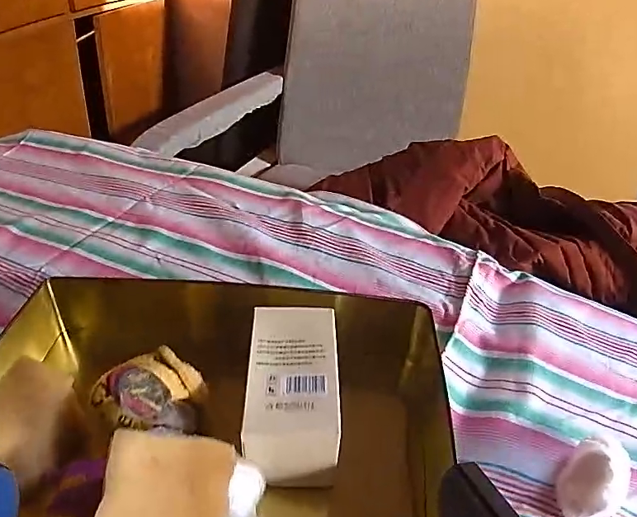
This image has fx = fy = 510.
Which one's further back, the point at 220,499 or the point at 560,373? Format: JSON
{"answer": "point at 560,373"}
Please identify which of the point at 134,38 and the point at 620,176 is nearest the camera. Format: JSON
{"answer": "point at 620,176"}
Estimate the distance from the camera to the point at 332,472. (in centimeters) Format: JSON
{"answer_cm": 25.5}
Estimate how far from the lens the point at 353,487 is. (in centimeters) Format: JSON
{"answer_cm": 26.7}
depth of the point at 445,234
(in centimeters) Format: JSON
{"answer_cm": 58.0}
